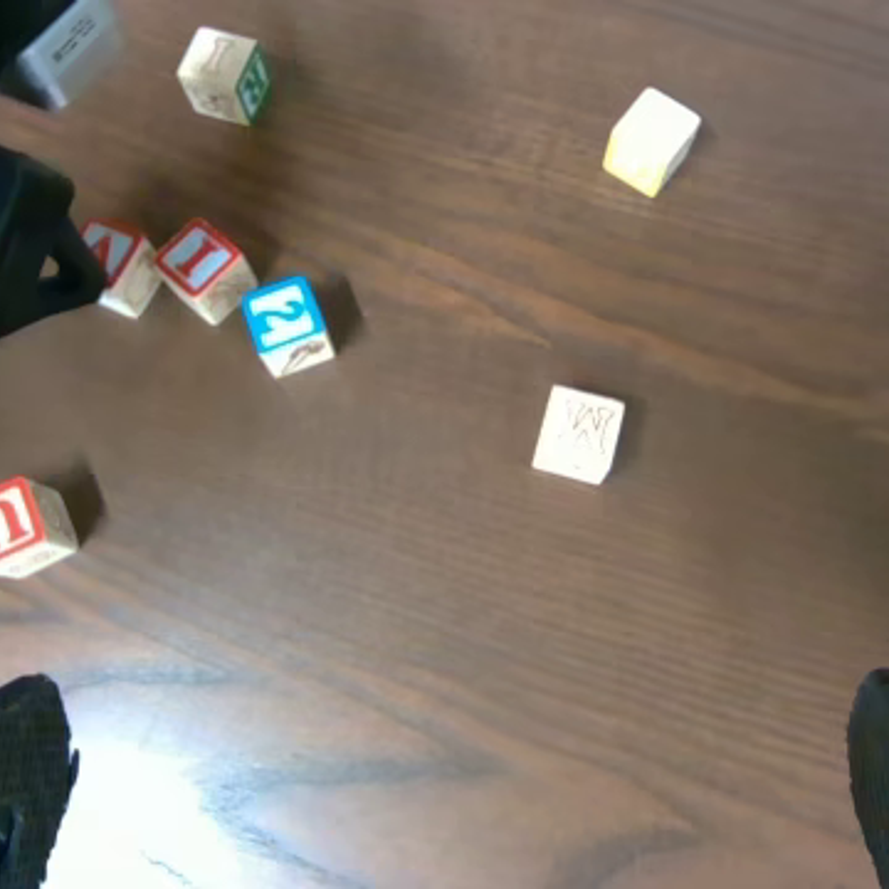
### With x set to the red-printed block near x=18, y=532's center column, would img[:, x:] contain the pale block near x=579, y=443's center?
yes

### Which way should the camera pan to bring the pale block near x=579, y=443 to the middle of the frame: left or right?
right

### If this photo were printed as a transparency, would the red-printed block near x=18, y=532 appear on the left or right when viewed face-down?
right

